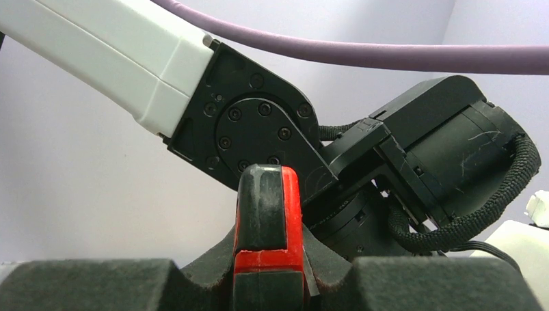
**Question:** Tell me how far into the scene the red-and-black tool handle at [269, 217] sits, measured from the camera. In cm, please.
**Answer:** roughly 7.5 centimeters

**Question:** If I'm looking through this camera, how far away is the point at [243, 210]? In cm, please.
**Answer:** roughly 7.8 centimeters

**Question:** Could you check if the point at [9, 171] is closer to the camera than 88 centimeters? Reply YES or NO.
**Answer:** YES

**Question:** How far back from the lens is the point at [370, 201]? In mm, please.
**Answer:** roughly 150 millimeters

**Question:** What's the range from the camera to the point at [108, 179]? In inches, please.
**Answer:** roughly 20.7 inches

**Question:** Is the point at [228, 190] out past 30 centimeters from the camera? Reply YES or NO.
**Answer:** YES

